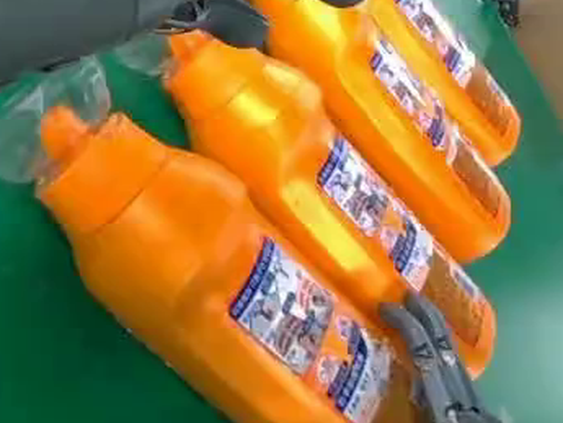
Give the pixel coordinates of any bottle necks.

x=103, y=164

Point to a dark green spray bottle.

not in this picture

